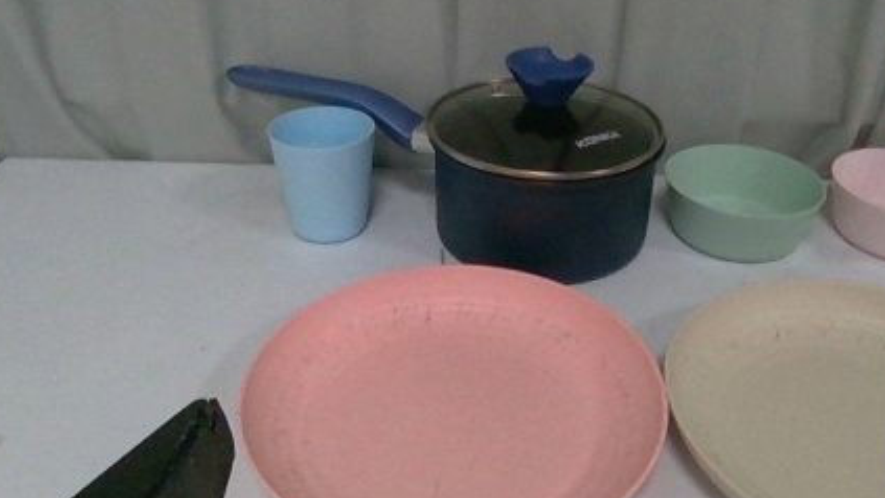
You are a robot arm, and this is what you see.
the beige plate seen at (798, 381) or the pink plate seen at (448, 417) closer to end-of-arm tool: The pink plate.
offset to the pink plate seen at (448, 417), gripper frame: 0.9 inches to the left, 9.8 inches down, 10.7 inches forward.
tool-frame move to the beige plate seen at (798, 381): 7.2 inches to the right, 9.9 inches down, 11.9 inches forward.
